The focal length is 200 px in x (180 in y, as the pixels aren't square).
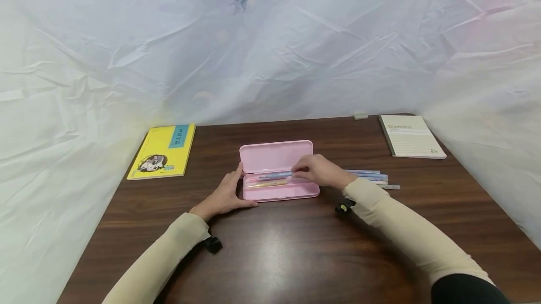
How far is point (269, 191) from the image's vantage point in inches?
20.99

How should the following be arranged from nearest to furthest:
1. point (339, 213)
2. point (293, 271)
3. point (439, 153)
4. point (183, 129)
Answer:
point (293, 271)
point (339, 213)
point (439, 153)
point (183, 129)

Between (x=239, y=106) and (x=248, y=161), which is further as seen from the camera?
(x=239, y=106)

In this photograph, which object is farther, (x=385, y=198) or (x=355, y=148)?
(x=355, y=148)

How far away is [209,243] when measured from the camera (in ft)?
1.386

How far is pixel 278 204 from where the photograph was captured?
50.8cm

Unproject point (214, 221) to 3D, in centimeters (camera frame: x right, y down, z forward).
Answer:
(-13.7, 19.5, 48.7)

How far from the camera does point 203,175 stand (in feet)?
1.938

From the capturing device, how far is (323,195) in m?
0.516

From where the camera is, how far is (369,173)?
548 millimetres

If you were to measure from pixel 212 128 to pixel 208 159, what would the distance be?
0.517 ft

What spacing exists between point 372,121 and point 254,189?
505 mm

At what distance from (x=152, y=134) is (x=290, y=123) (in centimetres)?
49.6

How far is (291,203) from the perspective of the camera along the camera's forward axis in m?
0.510

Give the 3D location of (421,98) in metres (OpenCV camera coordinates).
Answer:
(0.496, -0.188, 0.638)

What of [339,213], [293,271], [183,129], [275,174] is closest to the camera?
[293,271]

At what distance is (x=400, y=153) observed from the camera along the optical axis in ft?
1.933

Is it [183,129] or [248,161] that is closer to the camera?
[248,161]

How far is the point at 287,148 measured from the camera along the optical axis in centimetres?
54.0

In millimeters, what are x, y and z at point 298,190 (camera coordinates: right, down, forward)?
(77, 119, 532)

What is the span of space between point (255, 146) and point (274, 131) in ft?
0.558

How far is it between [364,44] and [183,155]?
0.623 metres

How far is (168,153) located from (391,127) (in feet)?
2.466
